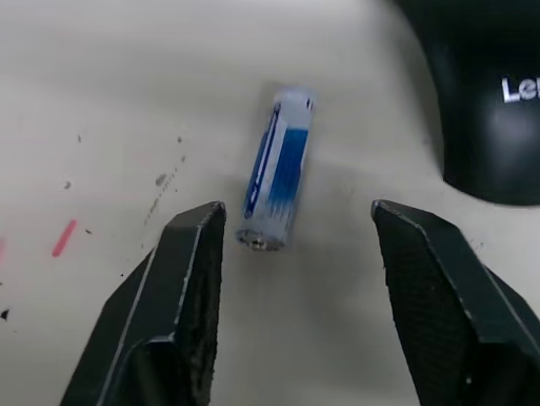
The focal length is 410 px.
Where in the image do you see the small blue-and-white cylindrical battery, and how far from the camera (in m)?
(278, 185), 0.116 m

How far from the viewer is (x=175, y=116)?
13.6 cm

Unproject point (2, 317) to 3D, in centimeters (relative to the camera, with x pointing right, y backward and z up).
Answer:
(-7.5, -11.4, -3.2)

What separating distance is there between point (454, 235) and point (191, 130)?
0.088 metres

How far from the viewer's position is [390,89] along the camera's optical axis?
0.139m

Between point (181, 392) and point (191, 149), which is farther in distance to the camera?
point (191, 149)

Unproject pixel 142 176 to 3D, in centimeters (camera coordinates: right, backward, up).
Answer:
(-4.0, -12.9, 0.8)

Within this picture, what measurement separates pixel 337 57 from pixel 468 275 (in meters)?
0.100

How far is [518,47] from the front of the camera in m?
0.115

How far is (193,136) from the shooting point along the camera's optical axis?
0.133 m

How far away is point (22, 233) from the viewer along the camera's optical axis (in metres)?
0.123

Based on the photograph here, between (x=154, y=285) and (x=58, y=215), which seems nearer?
(x=154, y=285)

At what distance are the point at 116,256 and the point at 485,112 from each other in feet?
0.371

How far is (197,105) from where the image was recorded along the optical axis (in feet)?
0.450

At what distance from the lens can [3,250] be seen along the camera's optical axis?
0.399ft

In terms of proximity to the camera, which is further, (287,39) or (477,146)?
(287,39)

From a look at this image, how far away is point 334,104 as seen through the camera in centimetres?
13.6

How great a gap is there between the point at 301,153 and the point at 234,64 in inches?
1.82
